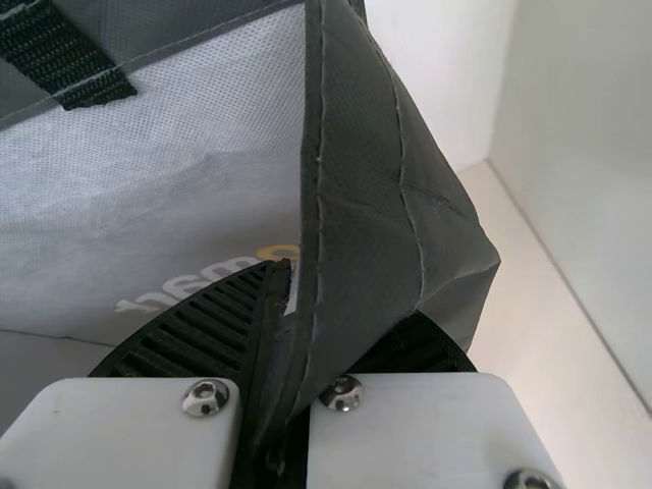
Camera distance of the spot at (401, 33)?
~32.5 centimeters

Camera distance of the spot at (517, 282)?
~44.7 centimeters

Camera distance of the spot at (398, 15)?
~31.1 centimeters

